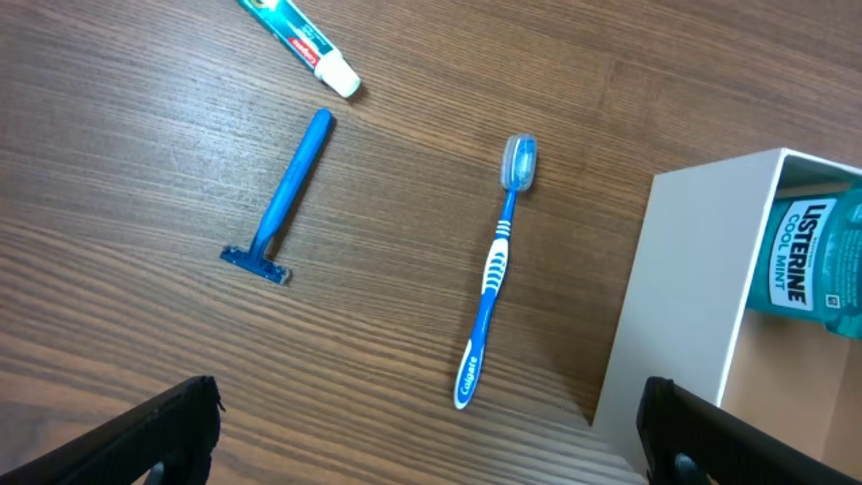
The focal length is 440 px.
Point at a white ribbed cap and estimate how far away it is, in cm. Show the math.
Position in the image: (333, 72)
Edges: (321, 58), (354, 91)
Apparent span = sqrt((354 - 321)^2 + (91 - 58)^2) = 47 px
Real span ≈ 2.7 cm
Depth = focal length * real span / apparent span = 440 * 2.7 / 47 = 25.3 cm
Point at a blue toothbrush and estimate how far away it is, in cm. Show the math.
Position in the image: (521, 148)
Edges: (469, 401), (525, 134)
Apparent span = sqrt((525 - 469)^2 + (401 - 134)^2) = 273 px
Real span ≈ 17.8 cm
Depth = focal length * real span / apparent span = 440 * 17.8 / 273 = 28.7 cm
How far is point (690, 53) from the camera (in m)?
0.309
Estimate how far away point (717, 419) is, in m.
0.072
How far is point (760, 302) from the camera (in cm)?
23.3
